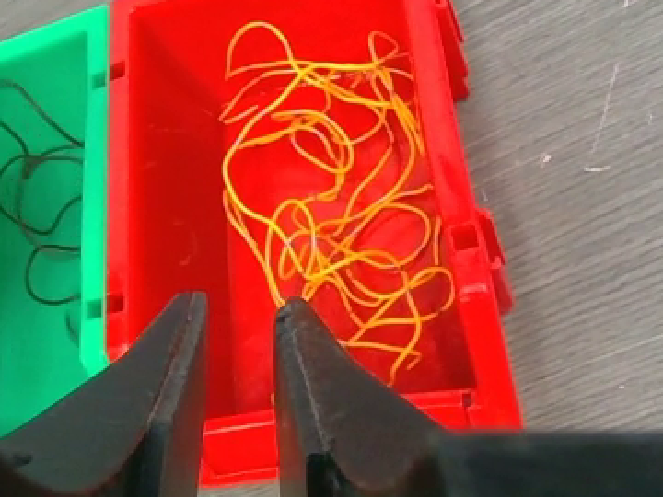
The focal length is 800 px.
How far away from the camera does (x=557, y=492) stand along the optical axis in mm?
34

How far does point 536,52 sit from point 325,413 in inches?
10.36

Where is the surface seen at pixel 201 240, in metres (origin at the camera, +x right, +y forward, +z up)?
(-0.052, 0.311, 0.003)

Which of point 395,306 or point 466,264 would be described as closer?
point 466,264

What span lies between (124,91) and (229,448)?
0.131m

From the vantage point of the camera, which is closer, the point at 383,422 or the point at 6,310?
the point at 383,422

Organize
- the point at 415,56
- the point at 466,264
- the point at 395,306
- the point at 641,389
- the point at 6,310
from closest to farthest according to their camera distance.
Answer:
the point at 466,264
the point at 415,56
the point at 641,389
the point at 395,306
the point at 6,310

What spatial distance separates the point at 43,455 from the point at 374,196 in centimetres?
25.1

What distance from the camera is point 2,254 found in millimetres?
375

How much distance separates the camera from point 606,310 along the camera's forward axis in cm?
28.4

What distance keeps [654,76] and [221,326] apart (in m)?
0.188

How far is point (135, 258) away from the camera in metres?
0.261

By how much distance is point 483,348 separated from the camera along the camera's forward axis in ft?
0.750

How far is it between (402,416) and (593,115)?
0.244 metres

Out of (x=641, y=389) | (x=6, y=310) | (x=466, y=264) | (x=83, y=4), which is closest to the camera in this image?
(x=466, y=264)

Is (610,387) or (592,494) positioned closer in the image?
(592,494)

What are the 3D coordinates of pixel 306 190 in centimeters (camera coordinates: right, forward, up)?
(-1.1, 32.9, 2.4)

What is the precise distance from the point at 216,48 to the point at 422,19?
0.097 metres

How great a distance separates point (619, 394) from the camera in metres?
0.276

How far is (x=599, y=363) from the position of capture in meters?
0.280

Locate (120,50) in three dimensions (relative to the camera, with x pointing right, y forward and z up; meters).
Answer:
(-0.079, 0.288, 0.074)

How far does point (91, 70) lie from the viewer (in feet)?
0.958

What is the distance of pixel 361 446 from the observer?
0.263 feet
